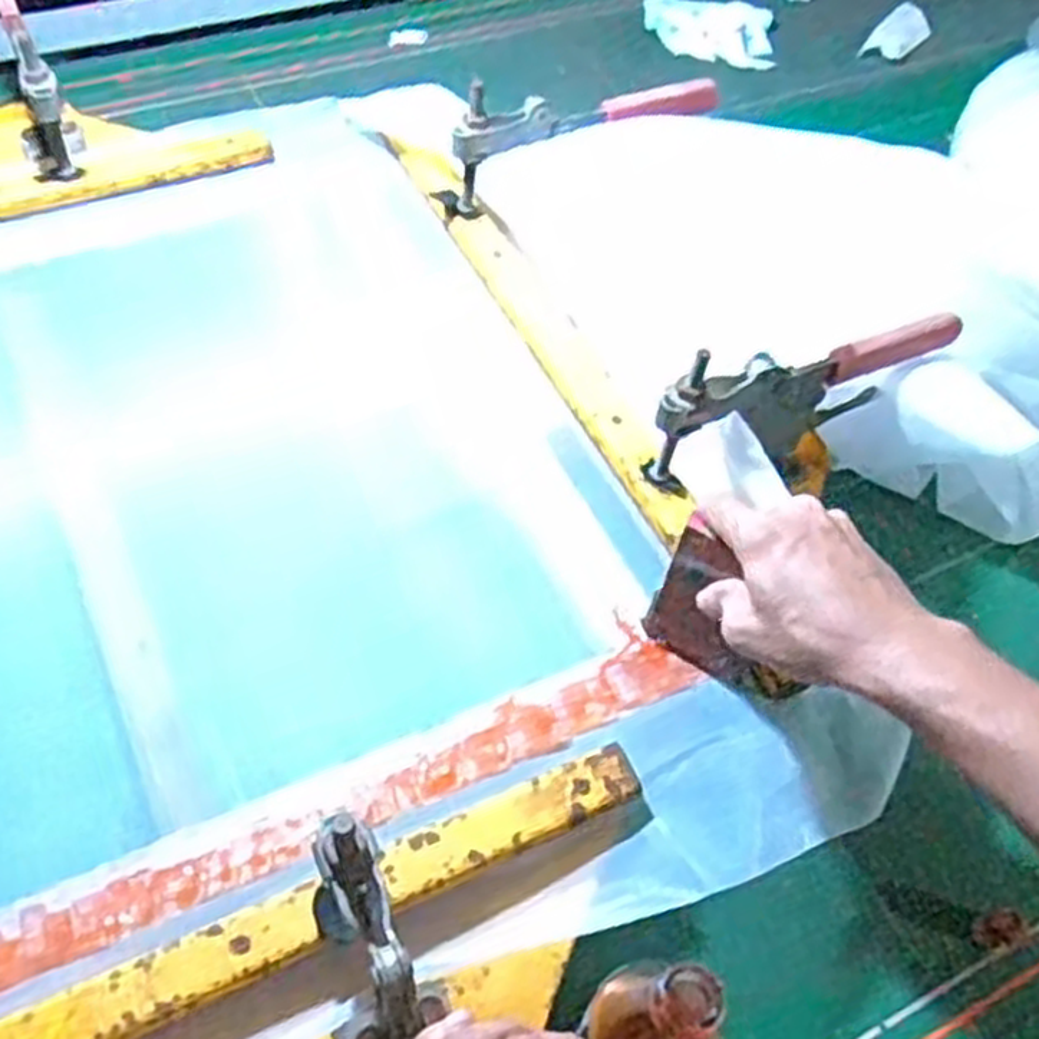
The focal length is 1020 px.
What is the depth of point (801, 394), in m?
0.64
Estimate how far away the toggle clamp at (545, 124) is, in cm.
79.1
